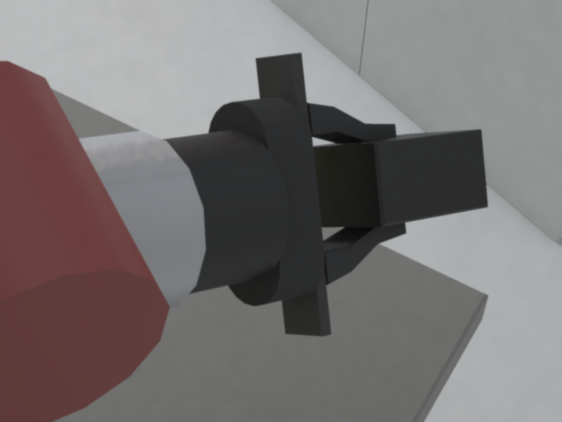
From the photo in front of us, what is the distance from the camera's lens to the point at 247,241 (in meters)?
0.609

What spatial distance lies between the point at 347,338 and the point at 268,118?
245 mm

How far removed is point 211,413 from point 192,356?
36mm

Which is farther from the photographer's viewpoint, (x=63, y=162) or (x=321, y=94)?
(x=321, y=94)

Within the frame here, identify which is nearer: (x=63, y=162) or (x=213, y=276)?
(x=63, y=162)

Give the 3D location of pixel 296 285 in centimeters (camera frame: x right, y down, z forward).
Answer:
(0.6, 3.1, 64.5)

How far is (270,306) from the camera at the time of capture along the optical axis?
0.862m

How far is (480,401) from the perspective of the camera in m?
1.842

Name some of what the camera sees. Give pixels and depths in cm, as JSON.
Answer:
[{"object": "block", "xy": [400, 178], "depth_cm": 67.5}]

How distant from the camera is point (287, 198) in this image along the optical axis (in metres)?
0.620

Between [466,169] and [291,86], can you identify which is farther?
[466,169]

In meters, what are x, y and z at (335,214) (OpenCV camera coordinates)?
(0.024, 0.002, 0.687)

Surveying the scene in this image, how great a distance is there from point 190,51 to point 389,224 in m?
1.498

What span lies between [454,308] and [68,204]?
1.247 ft

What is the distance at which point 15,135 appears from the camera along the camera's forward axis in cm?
54.2

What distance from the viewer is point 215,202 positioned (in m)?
0.595

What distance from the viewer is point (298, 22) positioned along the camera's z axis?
2174mm

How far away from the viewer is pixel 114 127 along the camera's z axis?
3.052 feet
